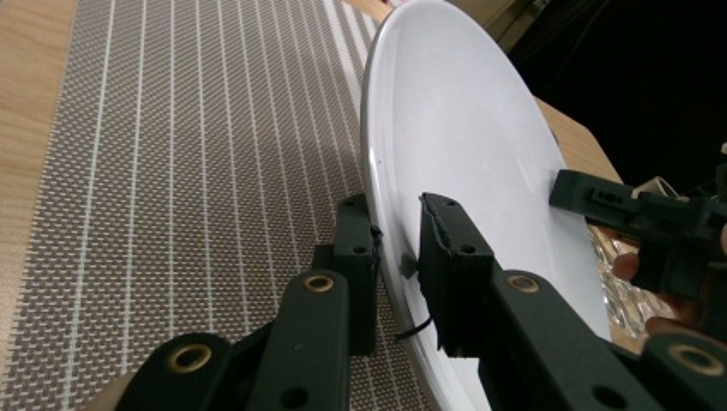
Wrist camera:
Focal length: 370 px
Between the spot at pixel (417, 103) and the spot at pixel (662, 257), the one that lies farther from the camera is the spot at pixel (662, 257).
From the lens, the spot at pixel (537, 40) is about 147.0 cm away.
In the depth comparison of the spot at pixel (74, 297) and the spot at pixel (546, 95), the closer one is the spot at pixel (74, 297).
